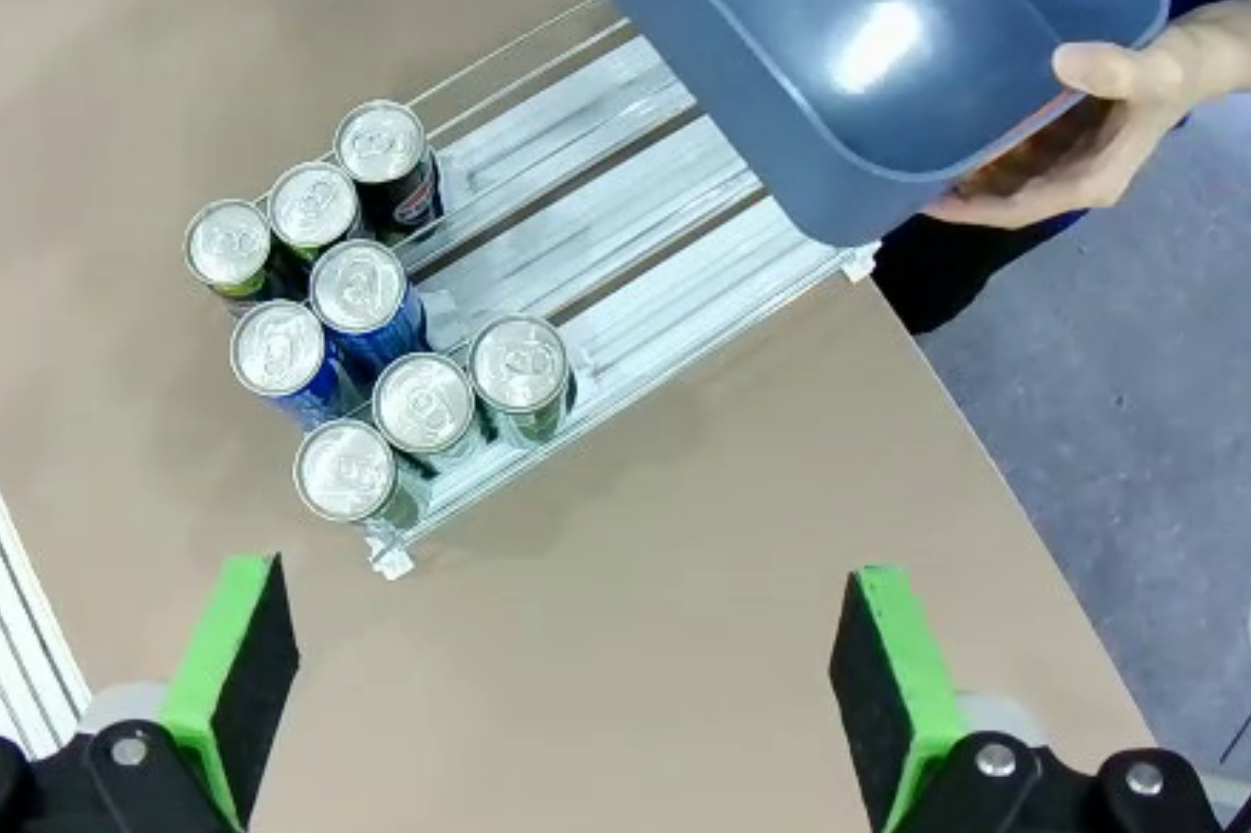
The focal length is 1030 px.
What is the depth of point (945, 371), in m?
1.571
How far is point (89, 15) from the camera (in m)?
0.751
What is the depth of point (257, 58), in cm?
73.3
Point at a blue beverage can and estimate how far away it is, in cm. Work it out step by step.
Pixel: (365, 297)
Edge pixels: (328, 329), (409, 280)
Size in the image = √((409 − 328)² + (329 − 280)²) = 95 px
Actual size ≈ 4.9 cm
Depth = focal length × actual size ÷ size in the image = 1030 × 4.9 ÷ 95 = 53.1 cm
